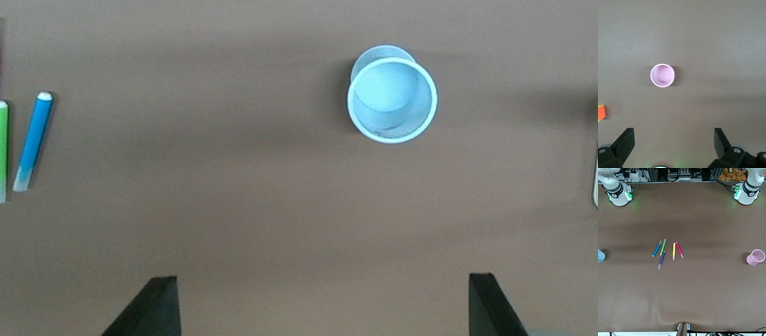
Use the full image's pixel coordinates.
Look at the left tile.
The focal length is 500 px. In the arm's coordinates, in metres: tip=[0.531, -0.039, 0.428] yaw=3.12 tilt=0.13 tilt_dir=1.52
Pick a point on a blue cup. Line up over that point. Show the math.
Blue cup: at (391, 94)
Where the gripper would land: (345, 67)
Error right in the image: about 0.054 m
Error up in the image: about -0.031 m
Image right, in the arm's axes = (cos(yaw), sin(yaw)) = (cos(3.12), sin(3.12)) = (-1.000, 0.022)
Image up, in the arm's axes = (-sin(yaw), cos(yaw)) = (-0.022, -1.000)
Move = error right * image right + error up * image up = 0.054 * (-1.000, 0.022) + (-0.031) * (-0.022, -1.000) = (-0.053, 0.032) m
Goal = tip + move = (0.531, -0.039) + (-0.053, 0.032) = (0.478, -0.007) m
Distance to move = sqrt((-0.053)^2 + 0.032^2) = 0.062 m
Already lined up (within 0.02 m)? 0.062 >= 0.02, so no
